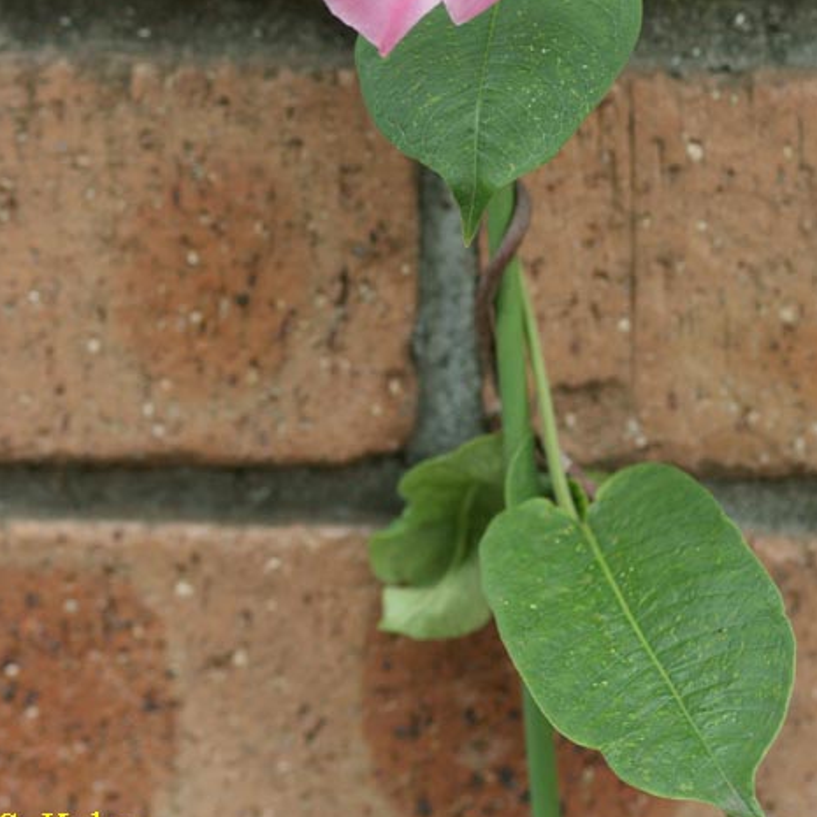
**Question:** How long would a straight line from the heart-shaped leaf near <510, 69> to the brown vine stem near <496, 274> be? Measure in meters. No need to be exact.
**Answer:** 0.07 m

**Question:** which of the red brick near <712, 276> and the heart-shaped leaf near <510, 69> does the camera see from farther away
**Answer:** the red brick

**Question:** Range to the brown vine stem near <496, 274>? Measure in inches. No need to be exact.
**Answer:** 21 in

